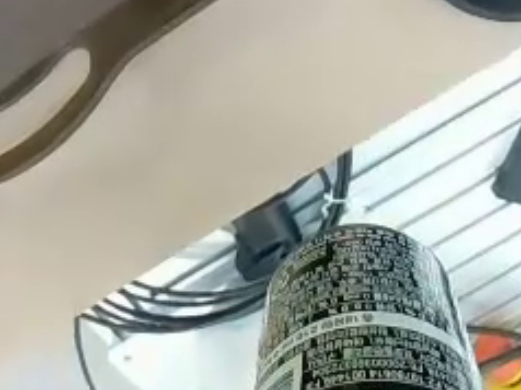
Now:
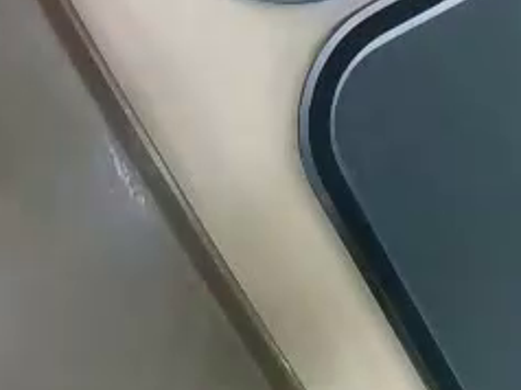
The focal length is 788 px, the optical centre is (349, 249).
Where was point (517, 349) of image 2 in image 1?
out of view
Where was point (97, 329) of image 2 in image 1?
out of view
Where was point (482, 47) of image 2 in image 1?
out of view
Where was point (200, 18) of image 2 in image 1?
out of view
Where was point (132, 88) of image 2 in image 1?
out of view
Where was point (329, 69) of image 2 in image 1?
out of view
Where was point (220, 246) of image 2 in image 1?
out of view
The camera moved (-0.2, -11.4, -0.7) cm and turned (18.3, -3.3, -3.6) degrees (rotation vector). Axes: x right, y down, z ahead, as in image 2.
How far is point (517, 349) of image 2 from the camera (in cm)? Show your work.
Match in image 1: out of view, so can't triangulate
Depth by eye ≈ 37.4 cm
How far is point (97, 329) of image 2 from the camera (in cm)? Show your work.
Match in image 1: out of view, so can't triangulate
Depth by eye ≈ 35.5 cm
